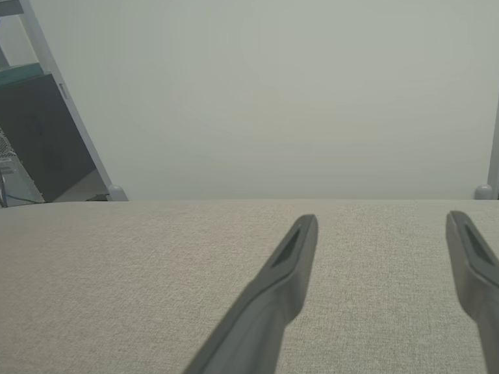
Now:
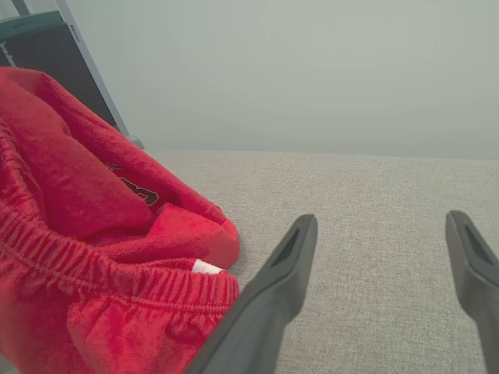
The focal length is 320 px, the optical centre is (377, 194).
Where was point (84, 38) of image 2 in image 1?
[72, 95]
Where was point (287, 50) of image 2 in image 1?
[268, 105]
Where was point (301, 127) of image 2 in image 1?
[281, 172]
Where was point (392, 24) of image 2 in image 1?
[362, 82]
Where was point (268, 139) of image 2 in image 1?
[250, 185]
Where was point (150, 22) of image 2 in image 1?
[138, 81]
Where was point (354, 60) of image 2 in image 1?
[329, 113]
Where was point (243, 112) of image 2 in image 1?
[226, 160]
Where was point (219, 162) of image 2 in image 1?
[208, 211]
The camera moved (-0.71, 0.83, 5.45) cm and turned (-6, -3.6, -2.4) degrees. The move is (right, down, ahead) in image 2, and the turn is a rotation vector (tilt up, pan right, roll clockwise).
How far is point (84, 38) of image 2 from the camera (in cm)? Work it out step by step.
Match in image 1: (72, 95)
Lens distortion: too large to triangulate
Depth: about 66.6 cm
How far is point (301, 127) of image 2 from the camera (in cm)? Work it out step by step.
Match in image 1: (281, 172)
Lens distortion: small
Without the rotation = (281, 172) rotated by (6, 3.6, 2.4) degrees = (303, 135)
Parallax in y = 135 - 127 = 8 px, too small to triangulate
Depth: about 70.8 cm
